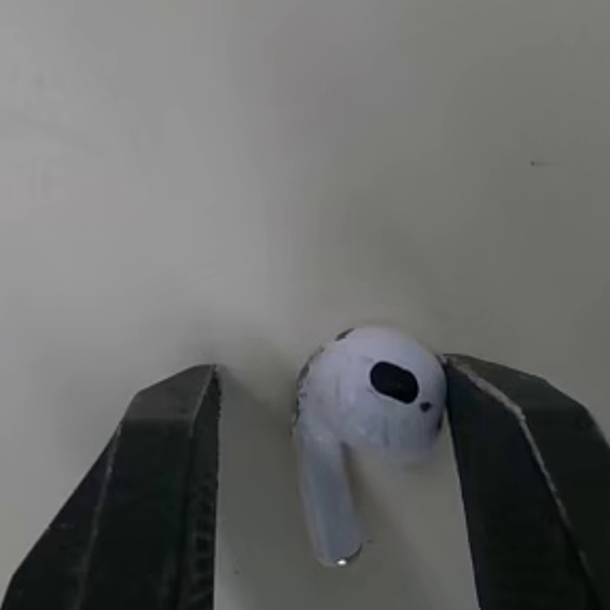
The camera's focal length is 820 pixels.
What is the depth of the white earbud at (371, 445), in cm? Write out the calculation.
Real size ~ 1.7 cm
Opposite edges: (297, 445), (435, 445)
Size in pixels = 435 - 297 = 138 px
Distance from the camera = focal length * real size / size in pixels = 820 * 1.7 / 138 = 10.1 cm
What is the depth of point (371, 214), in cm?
9.8
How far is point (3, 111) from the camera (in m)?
0.099
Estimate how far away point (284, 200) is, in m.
0.099
